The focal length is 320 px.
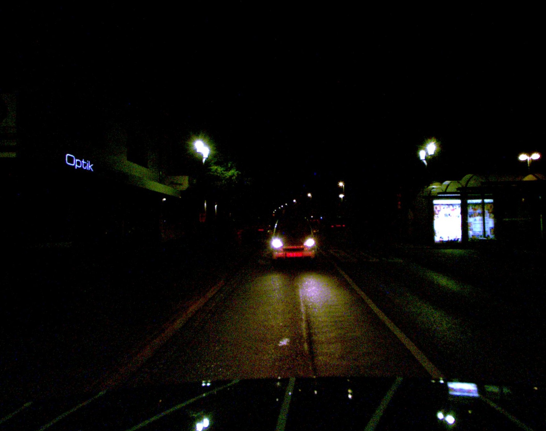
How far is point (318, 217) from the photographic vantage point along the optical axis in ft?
205

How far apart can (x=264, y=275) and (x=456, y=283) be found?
5146 millimetres

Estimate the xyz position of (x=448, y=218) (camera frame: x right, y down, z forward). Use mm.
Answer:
(7612, 139, 13313)

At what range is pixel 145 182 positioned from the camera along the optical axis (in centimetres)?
1437

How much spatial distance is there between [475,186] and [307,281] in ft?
22.8

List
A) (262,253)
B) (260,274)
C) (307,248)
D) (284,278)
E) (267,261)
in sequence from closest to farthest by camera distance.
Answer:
1. (284,278)
2. (260,274)
3. (307,248)
4. (267,261)
5. (262,253)

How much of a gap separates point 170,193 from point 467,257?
46.9 feet

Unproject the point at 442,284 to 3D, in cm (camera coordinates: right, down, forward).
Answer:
(422, 170, 758)

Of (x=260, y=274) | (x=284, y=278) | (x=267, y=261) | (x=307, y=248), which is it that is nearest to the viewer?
(x=284, y=278)

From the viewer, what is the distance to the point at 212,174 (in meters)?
18.0

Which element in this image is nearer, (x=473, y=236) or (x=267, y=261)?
(x=267, y=261)

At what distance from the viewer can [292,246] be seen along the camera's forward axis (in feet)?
32.4

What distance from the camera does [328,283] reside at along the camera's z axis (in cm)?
774

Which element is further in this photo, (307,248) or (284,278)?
(307,248)

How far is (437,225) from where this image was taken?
13369 mm

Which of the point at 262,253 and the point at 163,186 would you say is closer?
the point at 262,253

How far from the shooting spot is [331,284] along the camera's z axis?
7.58m

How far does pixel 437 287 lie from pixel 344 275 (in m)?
2.45

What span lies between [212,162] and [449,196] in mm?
12024

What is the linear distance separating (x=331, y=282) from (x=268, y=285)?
5.14 ft

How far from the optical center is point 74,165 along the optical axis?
992cm

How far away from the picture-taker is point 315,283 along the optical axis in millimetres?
7838

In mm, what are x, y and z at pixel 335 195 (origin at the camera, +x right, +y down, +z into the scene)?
(13958, -4444, 69519)
